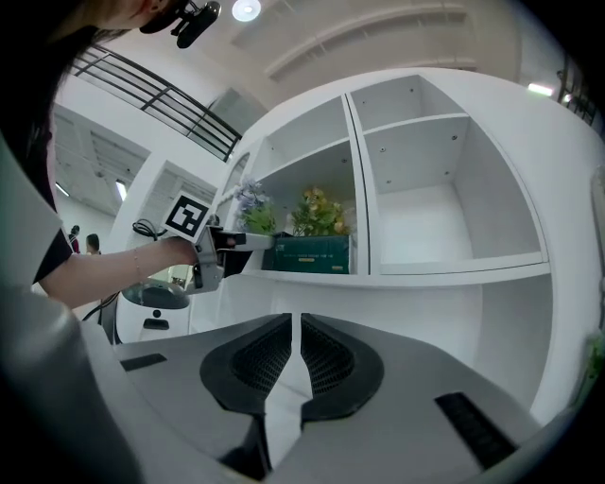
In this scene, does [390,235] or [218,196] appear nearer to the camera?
[390,235]

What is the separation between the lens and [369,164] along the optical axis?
0.786 ft

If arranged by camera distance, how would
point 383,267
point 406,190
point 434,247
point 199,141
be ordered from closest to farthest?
point 383,267
point 434,247
point 406,190
point 199,141

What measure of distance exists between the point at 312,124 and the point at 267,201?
419 millimetres

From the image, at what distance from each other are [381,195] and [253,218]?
438 mm

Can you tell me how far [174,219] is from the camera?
169mm

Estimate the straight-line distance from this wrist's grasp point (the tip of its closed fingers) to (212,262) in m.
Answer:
0.168

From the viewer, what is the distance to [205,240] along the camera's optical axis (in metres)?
0.193

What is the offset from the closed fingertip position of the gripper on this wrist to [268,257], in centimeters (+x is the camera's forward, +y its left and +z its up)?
(29.7, 8.8, 0.6)

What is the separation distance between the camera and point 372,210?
0.210 metres

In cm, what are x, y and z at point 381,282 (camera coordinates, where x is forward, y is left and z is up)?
(17.5, -10.8, -5.5)

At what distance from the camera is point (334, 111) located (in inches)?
17.74

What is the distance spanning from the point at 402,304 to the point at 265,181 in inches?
22.60

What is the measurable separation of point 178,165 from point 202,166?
1.092ft

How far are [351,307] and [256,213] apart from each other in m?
0.403

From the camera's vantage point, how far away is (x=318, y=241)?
27.0cm

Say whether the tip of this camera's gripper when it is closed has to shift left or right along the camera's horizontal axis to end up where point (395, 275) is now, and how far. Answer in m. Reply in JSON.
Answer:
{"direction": "right", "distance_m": 0.133}

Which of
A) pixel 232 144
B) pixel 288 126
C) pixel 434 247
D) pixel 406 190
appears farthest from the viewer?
pixel 232 144

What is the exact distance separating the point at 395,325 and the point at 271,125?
2.016 meters

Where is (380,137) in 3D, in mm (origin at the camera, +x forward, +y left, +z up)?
(262, -181, 239)

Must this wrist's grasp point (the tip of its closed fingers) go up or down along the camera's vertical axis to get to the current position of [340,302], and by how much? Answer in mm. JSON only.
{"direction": "down", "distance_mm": 140}

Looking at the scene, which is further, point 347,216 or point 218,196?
point 218,196

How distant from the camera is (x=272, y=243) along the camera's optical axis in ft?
0.909

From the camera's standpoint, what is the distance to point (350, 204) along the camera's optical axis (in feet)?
1.672

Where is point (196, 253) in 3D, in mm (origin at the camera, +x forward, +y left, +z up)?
(189, 161, -19)

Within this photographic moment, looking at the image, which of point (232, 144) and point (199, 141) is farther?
point (232, 144)

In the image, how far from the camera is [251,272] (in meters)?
0.337
